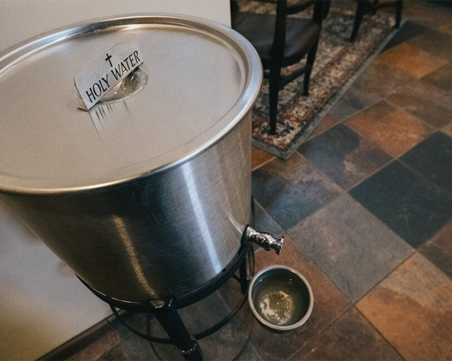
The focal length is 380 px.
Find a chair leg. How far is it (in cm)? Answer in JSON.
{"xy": [274, 97], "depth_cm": 171.3}
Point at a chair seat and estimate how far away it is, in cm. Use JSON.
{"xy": [266, 35], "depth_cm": 161.4}
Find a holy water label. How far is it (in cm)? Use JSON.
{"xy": [107, 70], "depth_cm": 64.7}
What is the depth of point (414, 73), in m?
2.16
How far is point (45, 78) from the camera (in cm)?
71.1
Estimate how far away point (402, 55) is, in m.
2.31
